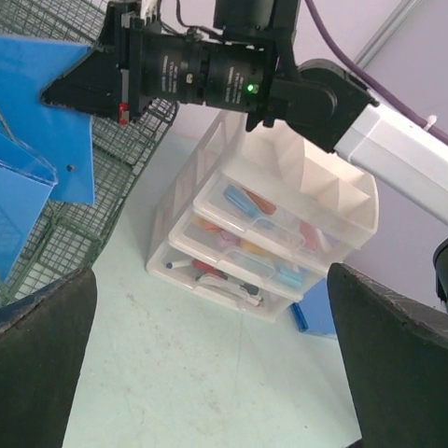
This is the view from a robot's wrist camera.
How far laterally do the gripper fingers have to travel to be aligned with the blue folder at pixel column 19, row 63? left by 179 millimetres
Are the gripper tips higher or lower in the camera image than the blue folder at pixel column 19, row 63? lower
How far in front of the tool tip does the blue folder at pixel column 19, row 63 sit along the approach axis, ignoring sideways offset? 270 millimetres
